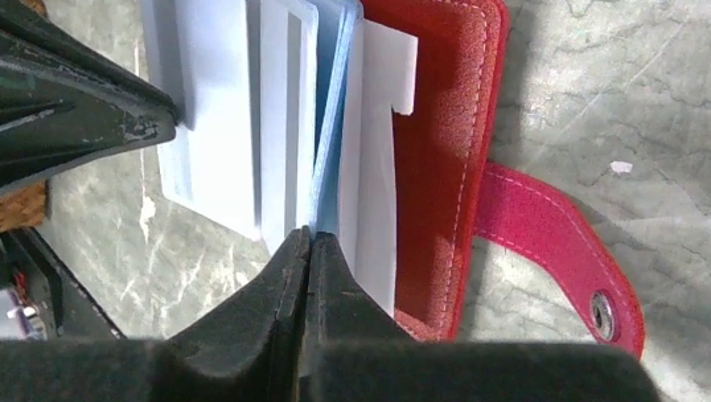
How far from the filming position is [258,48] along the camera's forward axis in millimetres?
182

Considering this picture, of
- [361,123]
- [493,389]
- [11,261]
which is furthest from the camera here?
[11,261]

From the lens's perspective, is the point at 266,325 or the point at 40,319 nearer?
the point at 266,325

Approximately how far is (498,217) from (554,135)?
0.087 feet

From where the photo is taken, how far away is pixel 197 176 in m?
0.22

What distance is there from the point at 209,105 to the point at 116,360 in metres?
0.18

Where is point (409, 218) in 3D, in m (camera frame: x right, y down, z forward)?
(0.015, 0.005, 0.166)

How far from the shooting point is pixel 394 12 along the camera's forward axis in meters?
0.15

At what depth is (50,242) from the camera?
0.45 m

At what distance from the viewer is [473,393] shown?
32 millimetres

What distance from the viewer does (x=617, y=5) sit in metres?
0.12

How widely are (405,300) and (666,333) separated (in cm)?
7.2

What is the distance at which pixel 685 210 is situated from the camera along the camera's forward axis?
4.74 inches

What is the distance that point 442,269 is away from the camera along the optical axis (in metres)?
0.16

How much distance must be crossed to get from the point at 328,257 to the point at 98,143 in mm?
122

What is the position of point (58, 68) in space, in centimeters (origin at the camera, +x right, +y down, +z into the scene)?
(-9.4, -4.2, 17.6)

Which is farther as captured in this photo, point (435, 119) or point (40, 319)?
point (40, 319)

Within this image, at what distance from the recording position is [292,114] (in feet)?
0.56

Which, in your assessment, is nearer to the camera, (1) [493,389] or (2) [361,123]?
(1) [493,389]

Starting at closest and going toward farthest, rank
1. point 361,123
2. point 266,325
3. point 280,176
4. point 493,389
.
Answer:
point 493,389
point 266,325
point 361,123
point 280,176

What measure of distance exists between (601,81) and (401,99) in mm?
48

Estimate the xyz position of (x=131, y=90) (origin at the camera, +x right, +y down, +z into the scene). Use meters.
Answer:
(-0.079, -0.039, 0.196)

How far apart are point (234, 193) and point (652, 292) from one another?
0.453 ft
